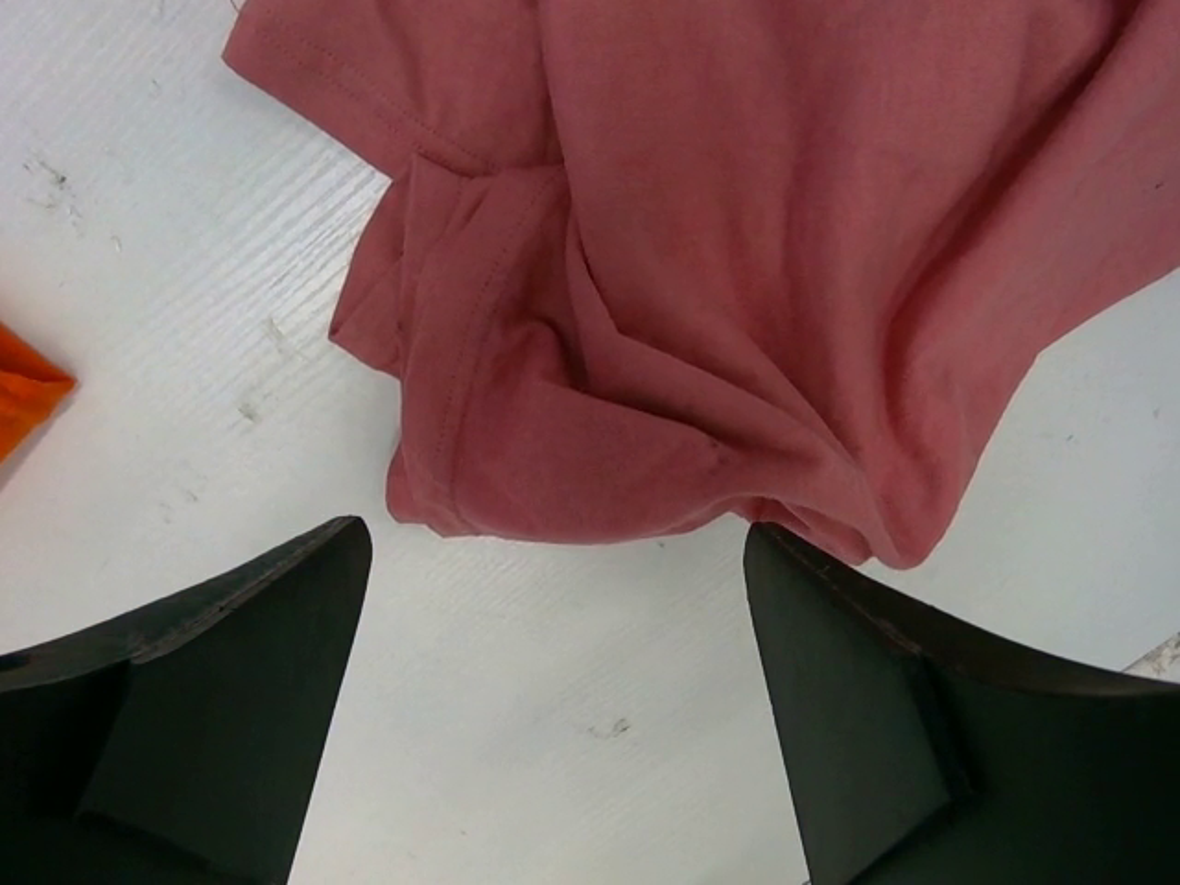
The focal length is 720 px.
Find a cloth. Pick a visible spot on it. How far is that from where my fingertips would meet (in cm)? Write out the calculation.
Where the fingertips would meet: at (556, 536), depth ≈ 14.9 cm
Cloth: at (697, 262), depth ≈ 20.3 cm
Forward = object depth − fingertip depth = 20.3 − 14.9 = 5.4 cm
Right of the fingertips ≈ 3.8 cm
Down from the fingertips ≈ -7.1 cm
Straight-line distance = √(forward² + right² + down²) = √(5.4² + 3.8² + (-7.1)²) = 9.7 cm
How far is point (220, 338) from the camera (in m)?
0.232
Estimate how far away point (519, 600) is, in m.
0.276
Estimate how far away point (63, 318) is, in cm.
22.5
